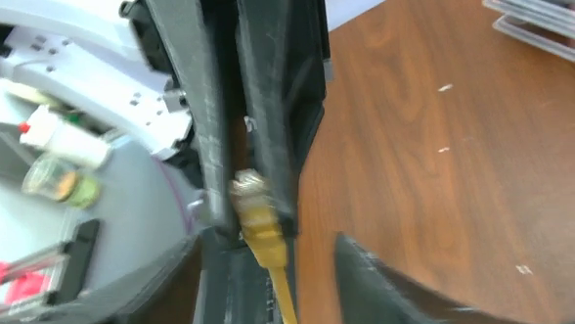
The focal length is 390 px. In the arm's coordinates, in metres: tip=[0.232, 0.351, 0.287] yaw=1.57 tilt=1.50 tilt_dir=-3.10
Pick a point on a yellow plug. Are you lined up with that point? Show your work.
Yellow plug: pixel (263, 236)
Where the gripper would land if lowered straight down: (266, 240)
Error right in the picture ≈ 0.015 m
Error up in the picture ≈ -0.014 m
Picture right, in the arm's axes = (cos(yaw), sin(yaw)) = (cos(1.57), sin(1.57)) = (0.001, 1.000)
Picture up, in the arm's axes = (-sin(yaw), cos(yaw)) = (-1.000, 0.001)
Move = error right × picture right + error up × picture up = 0.015 × (0.001, 1.000) + (-0.014) × (-1.000, 0.001) = (0.014, 0.015) m
Goal = tip + move = (0.232, 0.351) + (0.014, 0.015) = (0.246, 0.366) m
Distance to move = √(0.014² + 0.015²) = 0.021 m
Lined up (within 0.02 m)? 0.021 ≥ 0.02, so no
